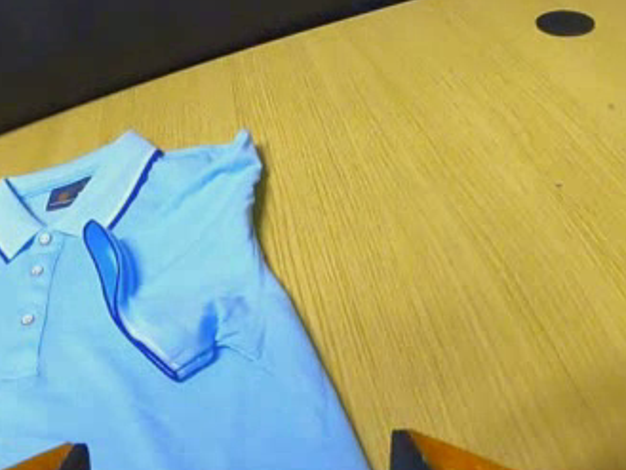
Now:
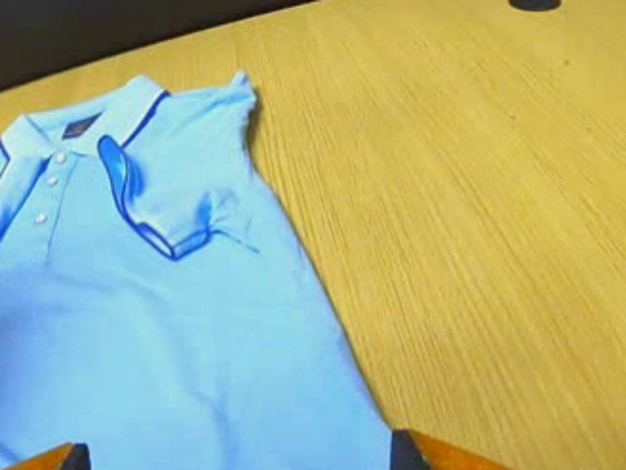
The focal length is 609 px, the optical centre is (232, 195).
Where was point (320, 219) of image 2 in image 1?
[343, 329]
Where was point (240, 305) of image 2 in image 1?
[257, 443]
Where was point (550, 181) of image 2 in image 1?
[602, 273]
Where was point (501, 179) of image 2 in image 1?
[547, 272]
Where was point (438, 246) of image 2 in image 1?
[479, 365]
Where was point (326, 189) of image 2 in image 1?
[347, 287]
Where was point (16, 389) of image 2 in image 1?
out of view
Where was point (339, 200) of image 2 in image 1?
[363, 303]
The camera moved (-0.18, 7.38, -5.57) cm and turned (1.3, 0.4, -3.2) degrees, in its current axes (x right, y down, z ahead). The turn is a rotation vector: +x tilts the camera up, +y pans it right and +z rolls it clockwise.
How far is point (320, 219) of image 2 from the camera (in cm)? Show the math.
In image 1: (343, 329)
Lens distortion: too large to triangulate
Depth ≈ 36.6 cm
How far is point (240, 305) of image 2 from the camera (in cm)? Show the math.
In image 1: (257, 443)
Lens distortion: too large to triangulate
Depth ≈ 32.3 cm
